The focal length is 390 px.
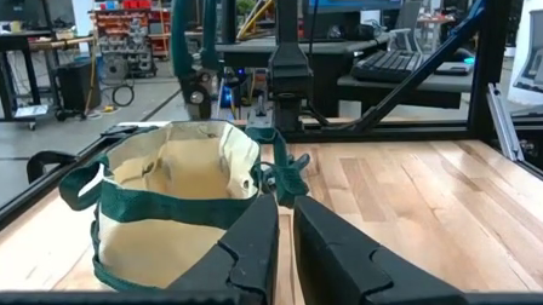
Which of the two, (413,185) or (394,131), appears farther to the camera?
(394,131)

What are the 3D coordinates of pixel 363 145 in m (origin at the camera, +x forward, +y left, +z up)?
(0.647, -0.147, 0.011)

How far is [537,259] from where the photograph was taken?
37.4cm

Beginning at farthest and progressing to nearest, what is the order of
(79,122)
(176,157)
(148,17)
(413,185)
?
1. (148,17)
2. (79,122)
3. (413,185)
4. (176,157)

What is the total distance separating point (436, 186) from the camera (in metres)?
0.51

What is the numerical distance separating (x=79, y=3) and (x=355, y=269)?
5.02 m

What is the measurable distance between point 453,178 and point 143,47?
4.22m

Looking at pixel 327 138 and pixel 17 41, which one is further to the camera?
pixel 17 41

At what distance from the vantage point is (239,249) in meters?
0.07

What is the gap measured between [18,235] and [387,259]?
1.553 ft

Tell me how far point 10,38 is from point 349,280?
153.50 inches

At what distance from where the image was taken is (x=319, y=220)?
8.8 cm

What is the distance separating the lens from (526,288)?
341 mm

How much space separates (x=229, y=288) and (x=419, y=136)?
67.8cm

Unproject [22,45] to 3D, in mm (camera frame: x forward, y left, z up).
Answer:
(3181, 2120, 913)

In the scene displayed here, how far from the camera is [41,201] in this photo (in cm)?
49.5

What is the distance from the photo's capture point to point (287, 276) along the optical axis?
361 millimetres

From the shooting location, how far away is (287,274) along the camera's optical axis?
0.36m

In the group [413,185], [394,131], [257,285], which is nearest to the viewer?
[257,285]

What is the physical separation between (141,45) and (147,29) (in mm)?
185

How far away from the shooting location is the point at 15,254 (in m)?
0.39

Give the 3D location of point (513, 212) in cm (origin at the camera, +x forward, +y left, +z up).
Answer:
(44.9, -26.7, -6.6)

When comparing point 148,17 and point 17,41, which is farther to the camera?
point 148,17
